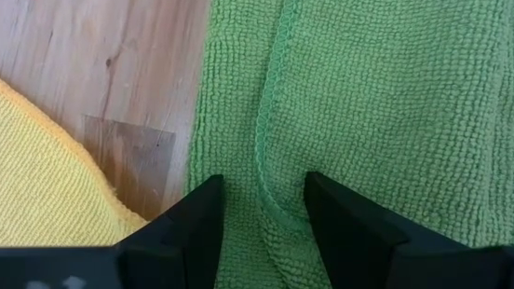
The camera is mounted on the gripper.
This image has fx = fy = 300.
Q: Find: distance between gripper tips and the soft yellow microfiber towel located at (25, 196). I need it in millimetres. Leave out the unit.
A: 93
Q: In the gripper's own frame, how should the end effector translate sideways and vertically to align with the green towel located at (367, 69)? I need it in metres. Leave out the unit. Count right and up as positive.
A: (+0.036, +0.041)
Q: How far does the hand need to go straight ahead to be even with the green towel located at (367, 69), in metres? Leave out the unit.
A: 0.010
